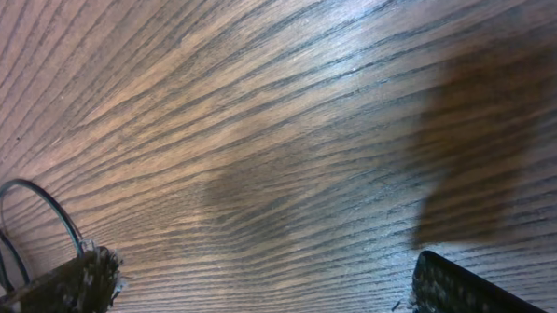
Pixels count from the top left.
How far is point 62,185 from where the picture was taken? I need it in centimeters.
18.2 cm.
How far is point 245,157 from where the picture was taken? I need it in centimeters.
12.3 cm.
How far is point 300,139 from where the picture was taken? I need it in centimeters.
11.1 cm.
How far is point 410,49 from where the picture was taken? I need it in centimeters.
8.9 cm.
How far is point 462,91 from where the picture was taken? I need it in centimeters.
8.7 cm.
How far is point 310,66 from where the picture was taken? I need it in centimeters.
10.1 cm.
